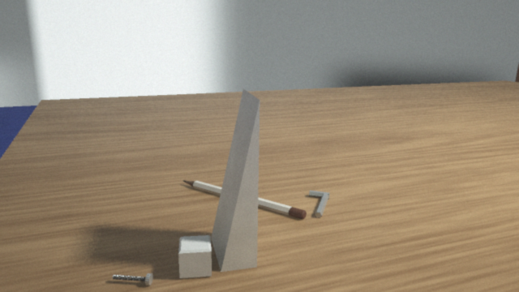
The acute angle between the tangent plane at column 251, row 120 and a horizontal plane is 79°.
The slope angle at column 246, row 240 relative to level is 90°.
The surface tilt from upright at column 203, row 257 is 0°.
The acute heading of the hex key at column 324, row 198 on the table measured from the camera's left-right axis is 73°.
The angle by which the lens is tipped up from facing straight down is 74°.
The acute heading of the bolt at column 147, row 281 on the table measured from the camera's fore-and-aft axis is 85°.
